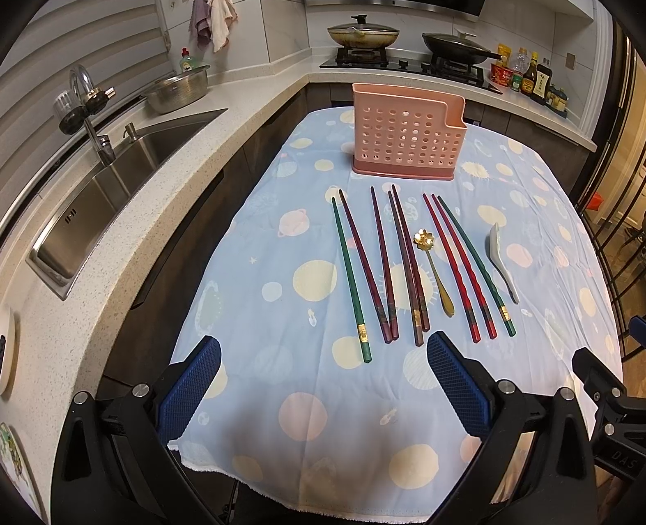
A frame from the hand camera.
| pixel [388, 397] camera distance | 21 cm |
| pixel [157, 185] or pixel [266, 318] in front | pixel [266, 318] |
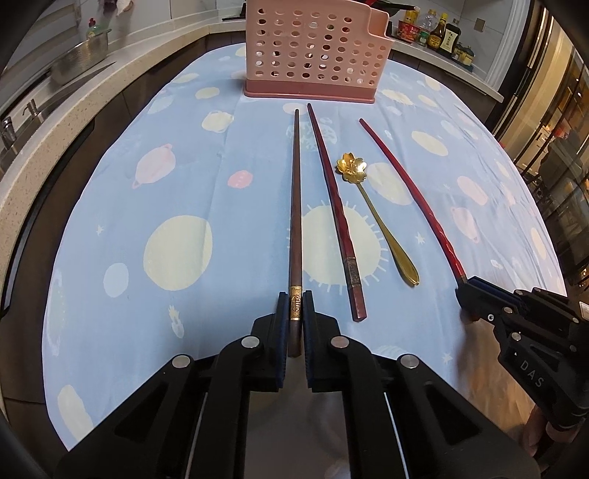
| pixel [140, 141] camera distance | 19 cm |
| pixel [465, 115] or pixel [463, 142] in front | pixel [463, 142] |
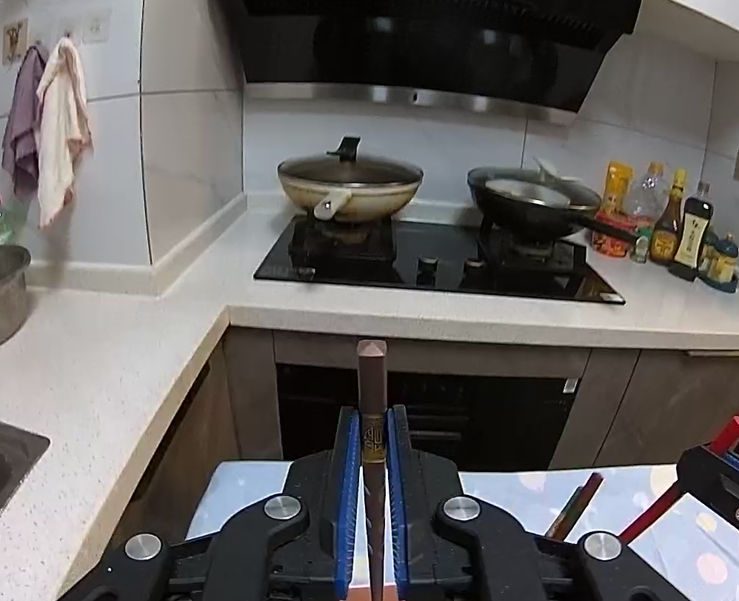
| pixel [404, 319] camera distance | 76 cm |
| pixel [683, 590] or pixel [227, 563] in front | pixel [227, 563] |
